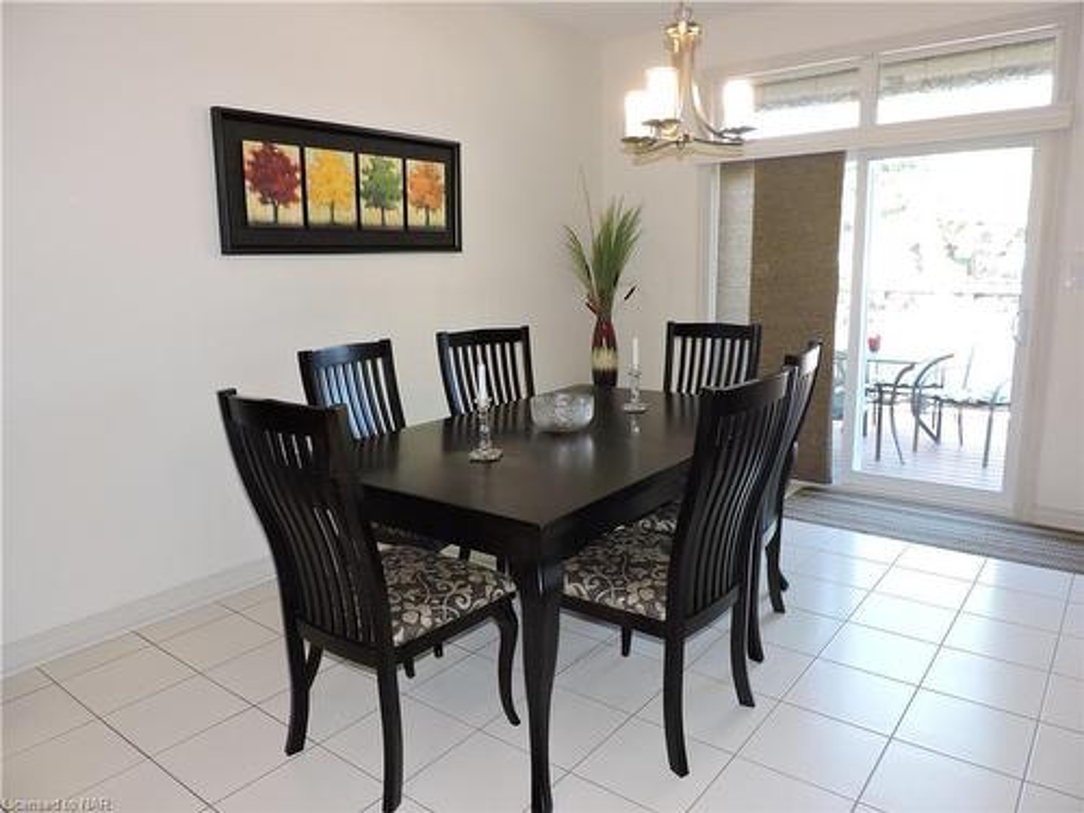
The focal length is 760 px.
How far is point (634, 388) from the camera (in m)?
3.023
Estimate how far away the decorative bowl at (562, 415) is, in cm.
259.0
